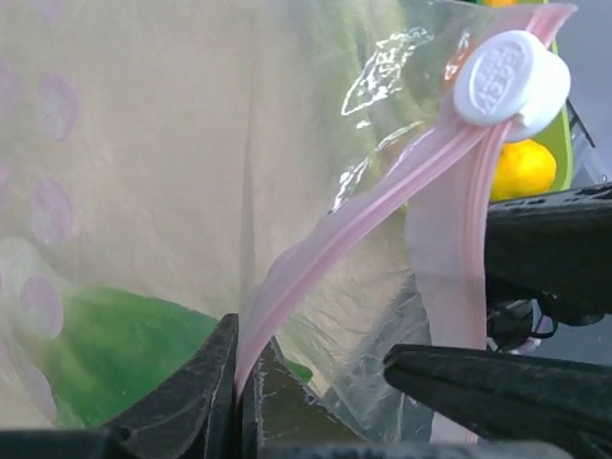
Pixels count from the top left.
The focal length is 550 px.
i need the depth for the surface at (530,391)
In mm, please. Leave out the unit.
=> 96
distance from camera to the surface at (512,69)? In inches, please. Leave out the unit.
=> 3.4
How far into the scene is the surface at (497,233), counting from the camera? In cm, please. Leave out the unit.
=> 12.8
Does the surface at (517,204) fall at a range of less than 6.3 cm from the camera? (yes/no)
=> No.
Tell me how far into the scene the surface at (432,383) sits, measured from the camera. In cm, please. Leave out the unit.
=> 11.1
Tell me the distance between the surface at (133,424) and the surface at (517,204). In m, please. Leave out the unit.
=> 0.098
